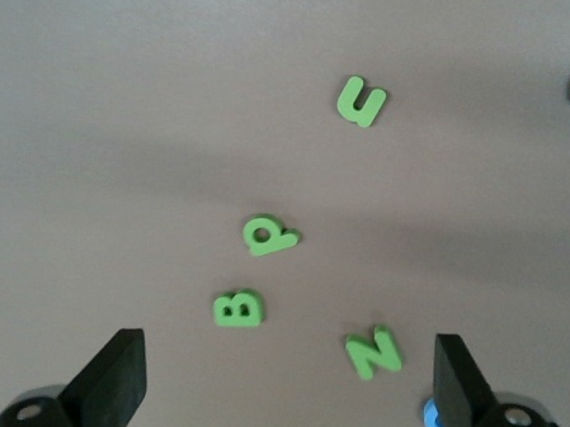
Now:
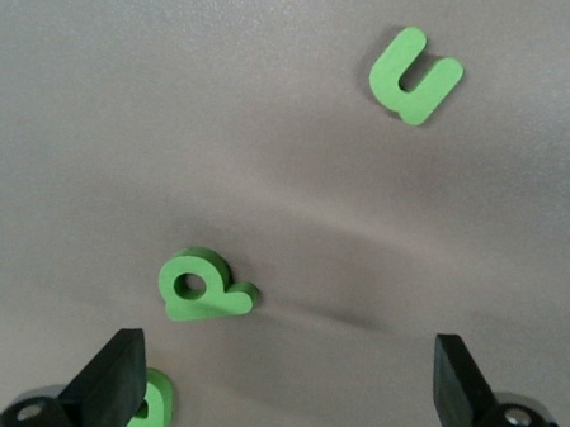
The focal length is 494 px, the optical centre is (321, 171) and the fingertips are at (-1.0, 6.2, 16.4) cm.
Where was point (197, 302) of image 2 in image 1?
[267, 243]
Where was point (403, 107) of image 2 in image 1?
[358, 118]
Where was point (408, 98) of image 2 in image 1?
[360, 113]
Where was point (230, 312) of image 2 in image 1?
[286, 246]
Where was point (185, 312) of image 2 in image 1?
[261, 250]
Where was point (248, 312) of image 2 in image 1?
[296, 244]
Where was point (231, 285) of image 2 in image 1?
[284, 231]
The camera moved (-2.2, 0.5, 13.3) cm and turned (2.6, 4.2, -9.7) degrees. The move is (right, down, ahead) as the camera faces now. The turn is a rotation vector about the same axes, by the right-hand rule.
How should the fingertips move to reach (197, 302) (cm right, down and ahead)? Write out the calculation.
In image 1: (267, 243)
Lens distortion: small
Without the rotation = (267, 243) rotated by (-2.6, -4.2, 9.7) degrees = (216, 253)
Shift in y = 253 − 302 = -49 px
Pixels from centre = 253 − 171 = 82 px
Depth = (focal length × move down − pixels from centre × move ahead) / shift = (494 × 0.5 − 82 × 13.3) / (-49) = (247 − 1090.6) / (-49) = -843.6 / (-49) = 17.2 cm
Right of the camera = (x − centre x) × depth / focal length = (197 − 321) × 17.2 / 494 = -4.3 cm
Down from the camera = (y − centre y) × depth / focal length = (302 − 171) × 17.2 / 494 = 4.6 cm
Offset = (right, down, depth) − fingertips = (-4.3, 4.6, 17.2) − (-1.0, 6.2, 16.4) = (-3.3, -1.6, 0.8) cm
Between the fingers? maybe
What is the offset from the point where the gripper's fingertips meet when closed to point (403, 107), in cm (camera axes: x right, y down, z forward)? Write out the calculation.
In image 1: (358, 118)
Lens distortion: small
Without the rotation = (358, 118) rotated by (-2.6, -4.2, 9.7) degrees = (328, 145)
Shift in x = 328 − 403 = -75 px
Pixels from centre = 328 − 321 = 7 px
Depth = (focal length × move right − pixels from centre × move ahead) / shift = (494 × (-2.2) − 7 × 13.3) / (-75) = (-1086.8 − 93.1) / (-75) = -1179.9 / (-75) = 15.7 cm
Right of the camera = (x − centre x) × depth / focal length = (403 − 321) × 15.7 / 494 = 2.6 cm
Down from the camera = (y − centre y) × depth / focal length = (107 − 171) × 15.7 / 494 = -2.0 cm
Offset = (right, down, depth) − fingertips = (2.6, -2.0, 15.7) − (-1.0, 6.2, 16.4) = (3.6, -8.2, -0.7) cm
Between the fingers? no
